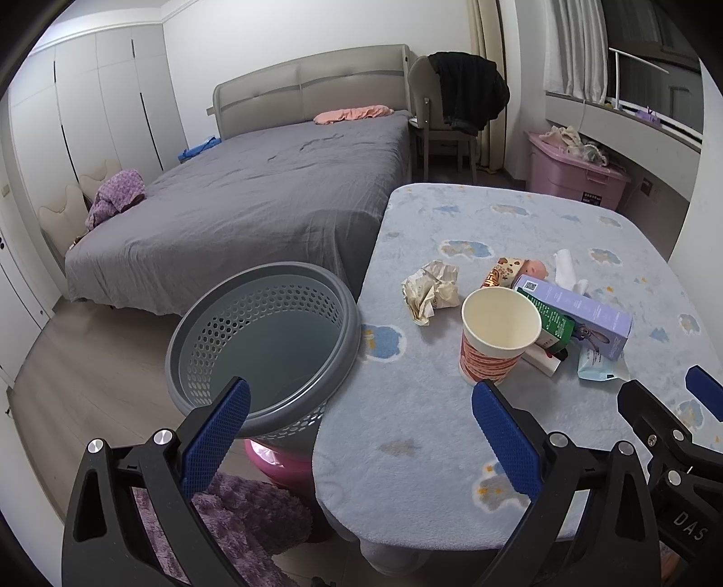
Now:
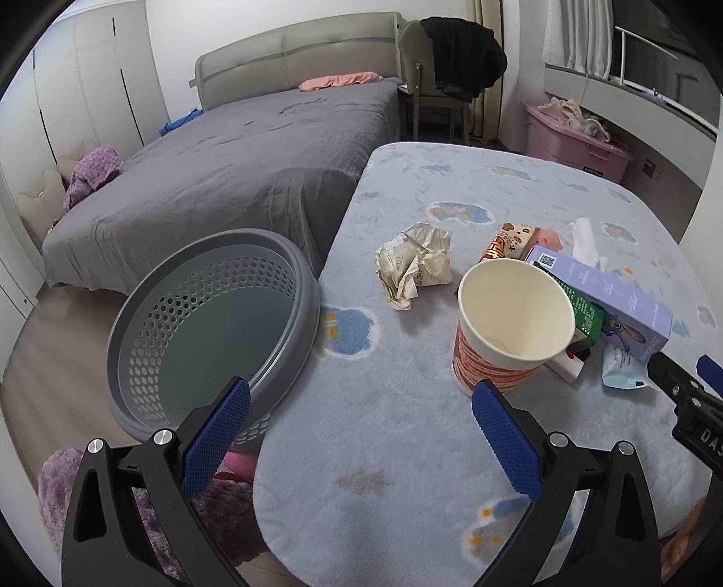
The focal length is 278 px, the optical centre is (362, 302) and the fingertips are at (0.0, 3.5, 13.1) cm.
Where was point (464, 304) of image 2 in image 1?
[466, 319]
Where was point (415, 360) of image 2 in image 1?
[433, 363]
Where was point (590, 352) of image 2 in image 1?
[568, 353]
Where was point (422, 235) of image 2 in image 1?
[436, 270]
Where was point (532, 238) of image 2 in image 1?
[521, 268]
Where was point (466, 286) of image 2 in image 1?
[467, 307]
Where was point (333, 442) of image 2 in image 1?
[375, 420]
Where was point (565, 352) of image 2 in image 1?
[545, 353]
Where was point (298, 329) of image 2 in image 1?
[348, 340]
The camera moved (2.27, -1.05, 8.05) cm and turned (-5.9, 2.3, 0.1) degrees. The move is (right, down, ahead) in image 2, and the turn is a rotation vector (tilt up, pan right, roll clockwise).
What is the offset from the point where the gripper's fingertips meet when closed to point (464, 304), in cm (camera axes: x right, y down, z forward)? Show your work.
Match in image 1: (466, 319)
Lens distortion: too large to triangulate
Depth by eye ≈ 14.3 cm
Right of the camera ≈ 5.5 cm
Down from the camera ≈ 0.1 cm
From the fingertips = (right, down, depth) − fingertips = (5.5, 0.1, 14.3) − (0.0, 3.5, 13.1) = (5.5, -3.4, 1.2) cm
Would closing now pinch that exact spot? no
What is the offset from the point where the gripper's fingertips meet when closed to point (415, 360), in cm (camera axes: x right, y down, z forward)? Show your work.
Match in image 1: (433, 363)
Lens distortion: small
Corrected for the turn = (433, 363) rotated by (5.9, -2.3, -0.1) degrees = (420, 333)
Disparity in y = 333 − 360 = -27 px
Pixels from centre = 333 − 302 = 31 px
Depth = (focal length × move down − pixels from centre × move ahead) / disparity = (278 × (-1.05) − 31 × 8.05) / (-27) = (-291.9 − 249.55) / (-27) = -541.45 / (-27) = 20.1 cm
Right of the camera ≈ 4.0 cm
Down from the camera ≈ 4.3 cm
From the fingertips = (right, down, depth) − fingertips = (4.0, 4.3, 20.1) − (0.0, 3.5, 13.1) = (4.0, 0.8, 7.0) cm
Would closing now pinch that exact spot? no
